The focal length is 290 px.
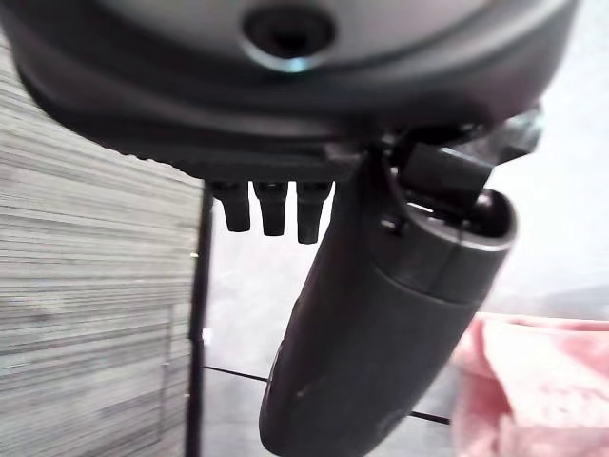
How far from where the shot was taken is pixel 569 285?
1.379 ft

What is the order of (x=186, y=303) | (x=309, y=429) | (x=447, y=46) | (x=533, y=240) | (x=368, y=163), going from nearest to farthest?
(x=447, y=46), (x=368, y=163), (x=309, y=429), (x=533, y=240), (x=186, y=303)

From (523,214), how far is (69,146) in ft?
2.879

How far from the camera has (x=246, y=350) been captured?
735 millimetres

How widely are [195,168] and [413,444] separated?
0.614 m

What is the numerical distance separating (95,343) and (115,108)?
30.29 inches

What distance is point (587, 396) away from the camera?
319mm

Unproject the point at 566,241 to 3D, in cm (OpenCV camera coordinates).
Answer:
(39.1, 0.4, 42.7)

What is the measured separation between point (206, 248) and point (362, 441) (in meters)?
0.831

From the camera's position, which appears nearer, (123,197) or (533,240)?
(533,240)

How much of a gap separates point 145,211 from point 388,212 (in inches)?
32.16

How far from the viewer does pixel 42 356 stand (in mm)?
552

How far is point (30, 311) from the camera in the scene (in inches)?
21.26

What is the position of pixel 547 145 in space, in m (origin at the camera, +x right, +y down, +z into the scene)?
(0.382, -0.147, 0.451)

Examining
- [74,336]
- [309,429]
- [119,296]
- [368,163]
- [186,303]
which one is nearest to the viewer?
[368,163]

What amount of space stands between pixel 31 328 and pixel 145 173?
412 millimetres

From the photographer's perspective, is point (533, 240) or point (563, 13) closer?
point (563, 13)

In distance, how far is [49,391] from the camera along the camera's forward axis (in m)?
0.556

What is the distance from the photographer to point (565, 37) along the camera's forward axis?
1.74 inches

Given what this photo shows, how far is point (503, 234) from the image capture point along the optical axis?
5.3 centimetres

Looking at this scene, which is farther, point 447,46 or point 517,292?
point 517,292

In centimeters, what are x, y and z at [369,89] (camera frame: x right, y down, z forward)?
(1.0, -2.3, 4.3)

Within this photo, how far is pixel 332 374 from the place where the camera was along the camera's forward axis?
0.231 ft
